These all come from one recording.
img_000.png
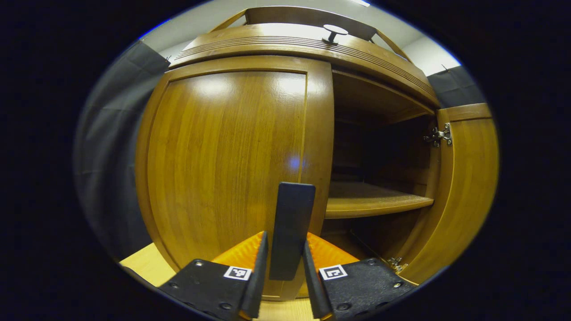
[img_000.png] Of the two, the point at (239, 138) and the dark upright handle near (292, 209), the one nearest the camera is the dark upright handle near (292, 209).
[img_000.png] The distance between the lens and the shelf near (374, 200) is 23.3 centimeters.
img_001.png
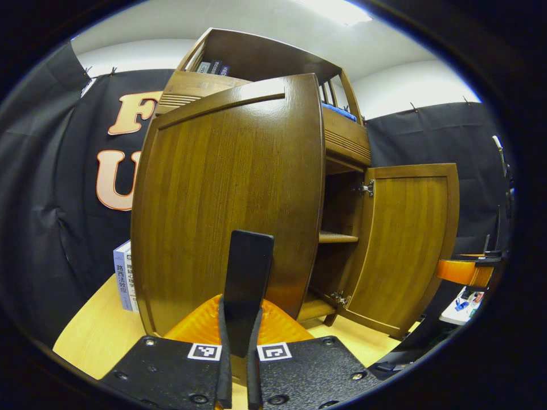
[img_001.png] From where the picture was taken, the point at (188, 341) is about 6.1 centimeters away.
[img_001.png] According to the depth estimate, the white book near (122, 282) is 36.8 centimeters from the camera.
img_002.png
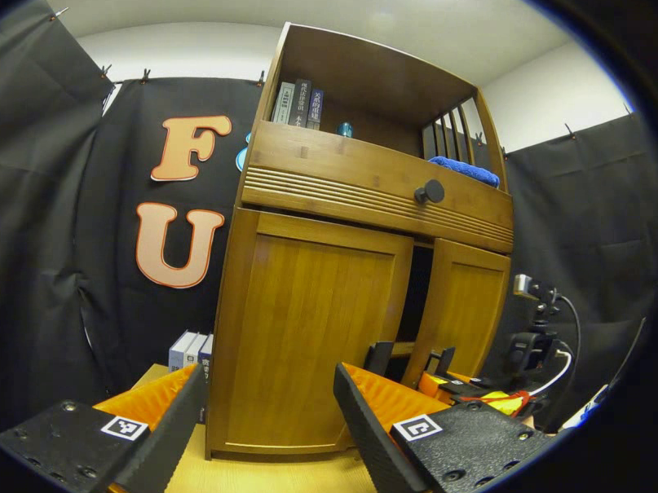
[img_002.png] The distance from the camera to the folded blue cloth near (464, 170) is 47.1 centimeters.
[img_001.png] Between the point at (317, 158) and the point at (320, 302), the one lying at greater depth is the point at (320, 302).
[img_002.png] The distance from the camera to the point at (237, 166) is 78.2 centimeters.
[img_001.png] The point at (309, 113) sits 13.8 centimeters from the camera.
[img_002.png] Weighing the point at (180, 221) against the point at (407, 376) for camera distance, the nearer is the point at (407, 376).
